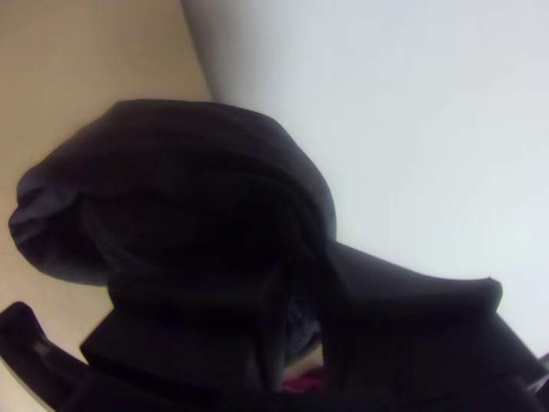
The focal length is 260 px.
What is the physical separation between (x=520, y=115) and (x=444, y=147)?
0.477 feet

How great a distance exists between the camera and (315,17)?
0.37 meters

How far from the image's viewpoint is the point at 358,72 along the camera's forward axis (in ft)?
1.21

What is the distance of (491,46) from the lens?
0.764 ft

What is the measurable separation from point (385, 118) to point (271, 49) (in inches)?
10.01

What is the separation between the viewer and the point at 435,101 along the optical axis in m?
0.32

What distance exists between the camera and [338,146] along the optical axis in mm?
436

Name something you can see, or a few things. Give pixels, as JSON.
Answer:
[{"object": "black cloth", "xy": [178, 184]}]

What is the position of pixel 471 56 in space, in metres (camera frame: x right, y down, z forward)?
(0.290, -0.218, 0.259)

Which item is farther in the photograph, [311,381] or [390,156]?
[390,156]

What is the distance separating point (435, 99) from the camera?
0.32 metres

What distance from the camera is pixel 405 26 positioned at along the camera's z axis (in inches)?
11.76

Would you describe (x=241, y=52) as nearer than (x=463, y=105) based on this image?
No

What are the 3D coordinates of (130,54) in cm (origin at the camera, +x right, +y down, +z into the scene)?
(-21.7, -20.7, 29.0)

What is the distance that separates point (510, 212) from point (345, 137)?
1.047ft

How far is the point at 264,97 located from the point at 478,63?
15.47 inches

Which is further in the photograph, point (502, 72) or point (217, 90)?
point (217, 90)

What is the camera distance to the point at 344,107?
1.333 feet
